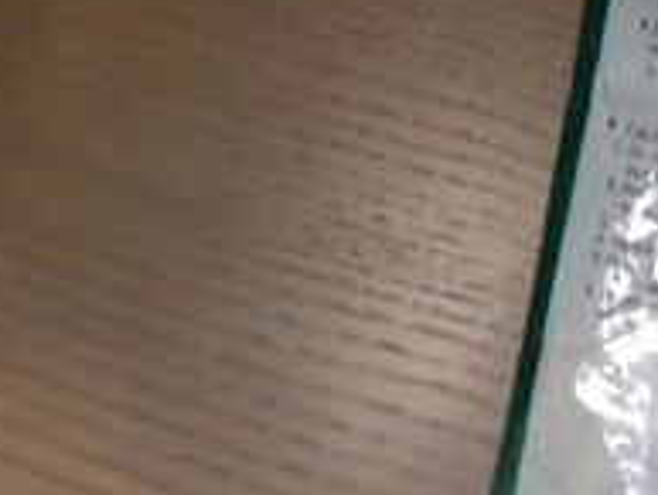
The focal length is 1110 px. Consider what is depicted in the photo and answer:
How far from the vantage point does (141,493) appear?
10.20 inches

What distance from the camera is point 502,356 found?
224 millimetres

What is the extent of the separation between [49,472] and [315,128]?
0.328ft

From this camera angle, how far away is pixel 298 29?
21.4 centimetres

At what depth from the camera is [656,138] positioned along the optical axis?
0.187m

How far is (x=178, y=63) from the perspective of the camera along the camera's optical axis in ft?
0.734

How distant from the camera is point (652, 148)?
7.40 inches

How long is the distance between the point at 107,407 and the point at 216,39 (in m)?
0.084

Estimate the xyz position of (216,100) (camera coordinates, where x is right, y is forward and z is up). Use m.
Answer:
(-0.020, 0.224, 0.028)

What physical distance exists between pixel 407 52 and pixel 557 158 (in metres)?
0.034

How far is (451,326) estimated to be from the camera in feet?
0.738

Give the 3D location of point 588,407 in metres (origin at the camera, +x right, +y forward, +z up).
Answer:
(0.049, 0.208, -0.031)

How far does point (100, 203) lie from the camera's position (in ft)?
0.783

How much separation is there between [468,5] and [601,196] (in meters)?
0.043

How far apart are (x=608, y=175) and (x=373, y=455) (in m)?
0.083

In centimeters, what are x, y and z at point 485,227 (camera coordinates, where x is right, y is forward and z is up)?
(3.0, 21.6, 0.4)

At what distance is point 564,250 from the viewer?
7.89 inches

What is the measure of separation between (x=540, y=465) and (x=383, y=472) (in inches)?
1.50
